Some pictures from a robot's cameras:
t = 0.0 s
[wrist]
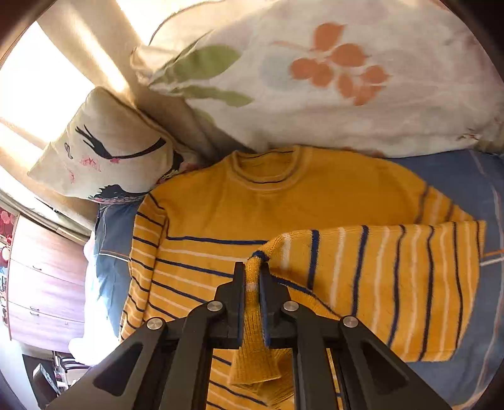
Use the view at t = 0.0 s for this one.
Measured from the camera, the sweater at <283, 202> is 24 centimeters away.
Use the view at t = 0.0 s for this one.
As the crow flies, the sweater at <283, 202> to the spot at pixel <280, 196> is 1 centimeter.
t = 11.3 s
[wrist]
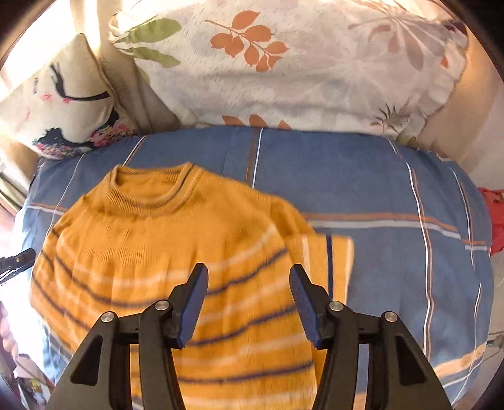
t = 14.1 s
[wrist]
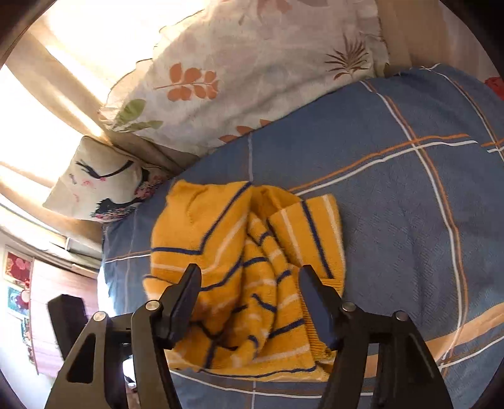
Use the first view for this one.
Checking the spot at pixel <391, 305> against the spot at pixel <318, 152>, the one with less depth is the spot at pixel <391, 305>.
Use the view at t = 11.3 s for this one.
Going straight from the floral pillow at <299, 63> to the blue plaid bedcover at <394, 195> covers 21 centimeters.
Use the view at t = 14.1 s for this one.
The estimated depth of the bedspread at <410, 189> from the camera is 15 centimeters.
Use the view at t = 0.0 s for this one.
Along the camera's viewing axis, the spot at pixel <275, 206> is 24 centimeters out.
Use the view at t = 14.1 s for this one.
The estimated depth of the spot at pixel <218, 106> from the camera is 26 centimeters.
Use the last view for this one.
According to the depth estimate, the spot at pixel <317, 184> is 21 centimeters from the camera.
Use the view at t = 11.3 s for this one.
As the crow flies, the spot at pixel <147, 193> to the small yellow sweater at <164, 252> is 9 centimeters.
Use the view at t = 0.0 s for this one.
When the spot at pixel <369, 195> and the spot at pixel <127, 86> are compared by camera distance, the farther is the spot at pixel <127, 86>.
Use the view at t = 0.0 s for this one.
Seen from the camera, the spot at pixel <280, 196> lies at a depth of 24 centimeters.
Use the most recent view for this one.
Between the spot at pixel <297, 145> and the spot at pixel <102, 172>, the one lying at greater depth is the spot at pixel <102, 172>.
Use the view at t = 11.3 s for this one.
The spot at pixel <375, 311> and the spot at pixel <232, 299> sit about 14 centimeters from each other.
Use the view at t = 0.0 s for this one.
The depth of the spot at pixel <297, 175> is 24 centimeters.
